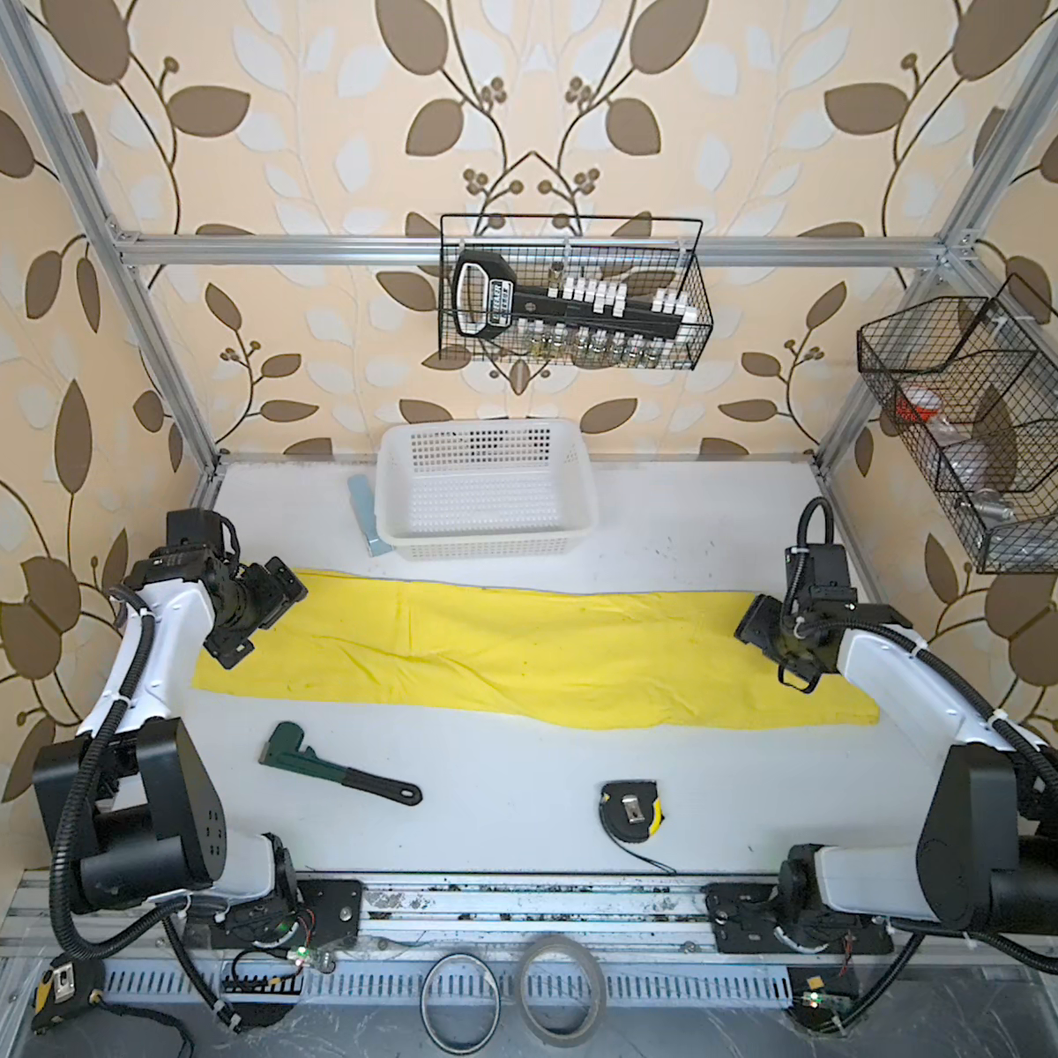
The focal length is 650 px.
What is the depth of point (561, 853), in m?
0.791
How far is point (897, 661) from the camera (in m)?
0.559
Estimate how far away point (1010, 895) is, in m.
0.425
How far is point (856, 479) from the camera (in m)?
1.194
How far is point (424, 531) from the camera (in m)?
1.122
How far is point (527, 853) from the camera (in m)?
0.791
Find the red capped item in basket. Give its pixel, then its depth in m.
(918, 404), 0.821 m
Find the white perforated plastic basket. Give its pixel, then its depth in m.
(443, 488), 1.190 m
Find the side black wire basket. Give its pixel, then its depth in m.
(1000, 407), 0.817 m
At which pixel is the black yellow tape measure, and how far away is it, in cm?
(632, 812), 80.3 cm
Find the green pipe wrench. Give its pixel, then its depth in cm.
(286, 748), 86.7 cm
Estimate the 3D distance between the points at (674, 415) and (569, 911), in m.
0.824
